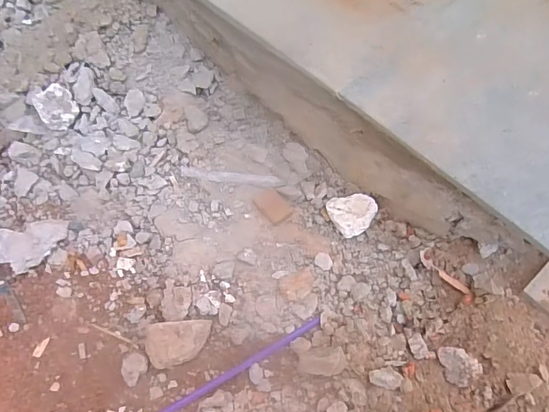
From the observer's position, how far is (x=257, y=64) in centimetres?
64.4

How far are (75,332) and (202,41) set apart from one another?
18.87 inches

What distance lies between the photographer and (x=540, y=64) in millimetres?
553

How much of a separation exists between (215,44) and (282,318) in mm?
432

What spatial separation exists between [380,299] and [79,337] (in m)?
0.396

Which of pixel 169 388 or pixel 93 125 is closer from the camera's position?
pixel 169 388

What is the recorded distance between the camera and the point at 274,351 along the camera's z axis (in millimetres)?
567

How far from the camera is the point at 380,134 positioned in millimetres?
538

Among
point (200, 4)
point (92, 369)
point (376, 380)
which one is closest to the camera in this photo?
point (376, 380)

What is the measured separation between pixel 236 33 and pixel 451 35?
0.934 feet

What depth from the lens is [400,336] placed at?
0.543 meters

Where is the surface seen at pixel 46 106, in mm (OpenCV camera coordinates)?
(-361, -158, 709)

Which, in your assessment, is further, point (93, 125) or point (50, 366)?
point (93, 125)

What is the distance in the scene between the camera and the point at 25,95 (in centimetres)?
73.8

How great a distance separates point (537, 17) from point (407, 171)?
27.9 cm

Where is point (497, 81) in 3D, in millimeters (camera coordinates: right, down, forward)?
(270, -151, 545)

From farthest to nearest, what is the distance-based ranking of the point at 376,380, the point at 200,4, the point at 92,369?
1. the point at 200,4
2. the point at 92,369
3. the point at 376,380

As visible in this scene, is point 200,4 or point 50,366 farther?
point 200,4

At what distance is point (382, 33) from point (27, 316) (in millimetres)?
598

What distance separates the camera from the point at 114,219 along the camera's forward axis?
0.654m

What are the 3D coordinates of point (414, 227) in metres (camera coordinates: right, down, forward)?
(0.186, 0.028, 0.598)

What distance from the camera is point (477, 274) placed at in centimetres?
53.8

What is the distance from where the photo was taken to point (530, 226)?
18.01 inches
